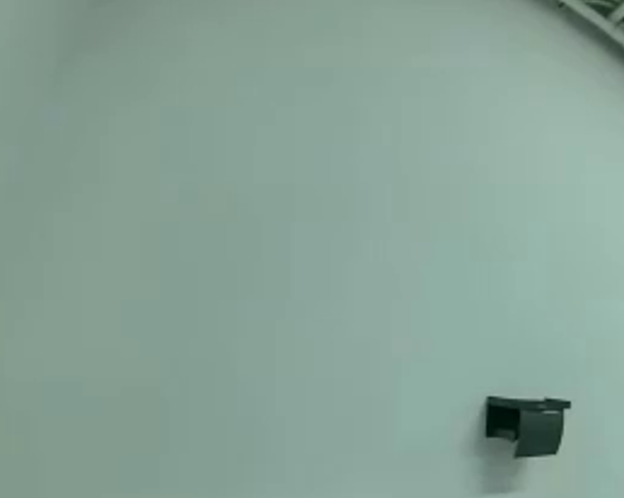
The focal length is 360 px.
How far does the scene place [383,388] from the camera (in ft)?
2.246

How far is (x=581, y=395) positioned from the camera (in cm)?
71.8

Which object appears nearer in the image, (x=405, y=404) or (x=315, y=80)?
(x=405, y=404)

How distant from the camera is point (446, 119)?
905 mm

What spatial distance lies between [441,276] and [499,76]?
0.665 metres

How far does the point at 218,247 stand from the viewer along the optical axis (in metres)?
0.742

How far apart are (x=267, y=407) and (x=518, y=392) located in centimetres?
56.7

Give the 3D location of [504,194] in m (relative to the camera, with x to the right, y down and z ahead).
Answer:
(0.465, -0.163, 0.864)

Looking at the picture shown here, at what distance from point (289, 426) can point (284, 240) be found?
35.4 centimetres

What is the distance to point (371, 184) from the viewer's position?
819 mm

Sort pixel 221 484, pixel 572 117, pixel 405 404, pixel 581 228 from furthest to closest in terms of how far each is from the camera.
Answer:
pixel 572 117 > pixel 581 228 > pixel 405 404 > pixel 221 484

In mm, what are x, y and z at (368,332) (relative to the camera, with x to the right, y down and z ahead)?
(107, 162, 718)

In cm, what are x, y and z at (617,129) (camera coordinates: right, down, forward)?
(101.5, -52.5, 104.3)

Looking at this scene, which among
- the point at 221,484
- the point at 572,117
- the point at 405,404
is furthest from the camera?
the point at 572,117

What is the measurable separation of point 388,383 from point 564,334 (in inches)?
19.89

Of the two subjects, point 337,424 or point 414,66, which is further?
point 414,66

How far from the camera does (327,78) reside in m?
0.890

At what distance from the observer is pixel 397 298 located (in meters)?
0.745

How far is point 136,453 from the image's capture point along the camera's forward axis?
61.6 centimetres

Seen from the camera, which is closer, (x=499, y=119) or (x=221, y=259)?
(x=221, y=259)

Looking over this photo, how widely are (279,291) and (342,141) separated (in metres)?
0.354

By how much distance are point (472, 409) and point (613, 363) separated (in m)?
0.511

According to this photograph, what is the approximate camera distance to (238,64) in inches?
34.39
